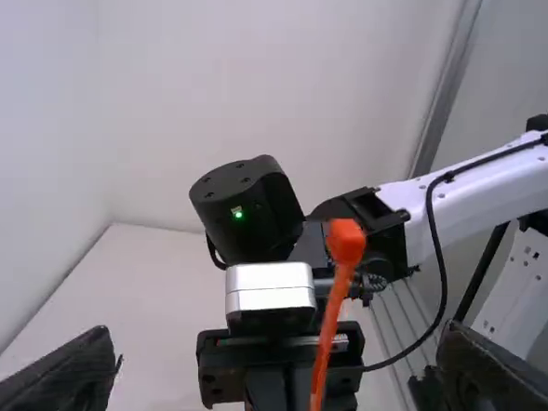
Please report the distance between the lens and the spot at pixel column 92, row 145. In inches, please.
Estimated at 33.4 in.
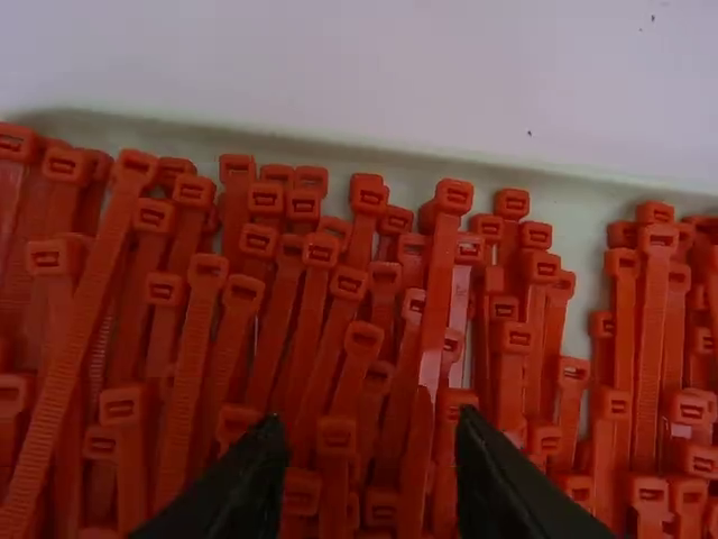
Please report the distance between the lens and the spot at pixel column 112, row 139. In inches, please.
Estimated at 4.6 in.
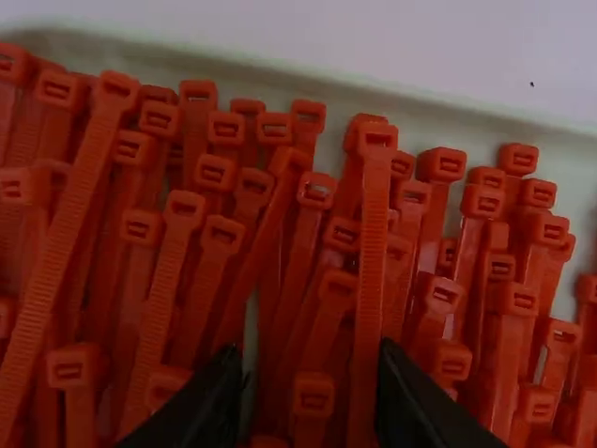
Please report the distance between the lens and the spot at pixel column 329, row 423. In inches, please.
Estimated at 3.3 in.
